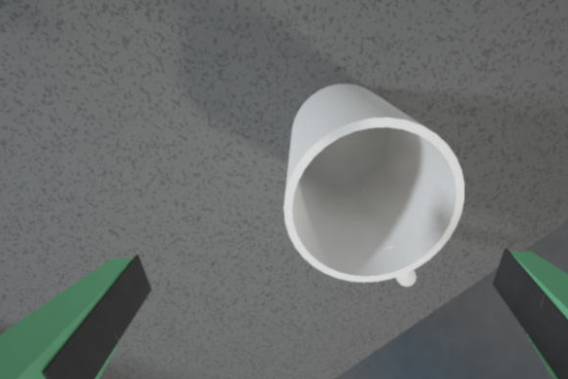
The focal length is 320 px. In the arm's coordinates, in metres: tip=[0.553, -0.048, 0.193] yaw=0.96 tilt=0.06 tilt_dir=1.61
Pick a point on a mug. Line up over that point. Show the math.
Mug: at (368, 188)
Going straight down, the gripper lands at: (308, 127)
Gap right in the image ≈ 0.037 m
Gap up in the image ≈ -0.036 m
Image right, in the arm's axes = (cos(yaw), sin(yaw)) = (cos(0.96), sin(0.96)) = (0.574, 0.819)
Image up, in the arm's axes = (-sin(yaw), cos(yaw)) = (-0.819, 0.574)
Move = gap right · image right + gap up · image up = 0.037 · (0.574, 0.819) + (-0.036) · (-0.819, 0.574) = (0.051, 0.010) m
New position = tip + move = (0.553, -0.048) + (0.051, 0.010) = (0.604, -0.038) m
Length of the move = √(0.051² + 0.010²) = 0.052 m
Already lined up (within 0.02 m)? 0.052 ≥ 0.02, so no
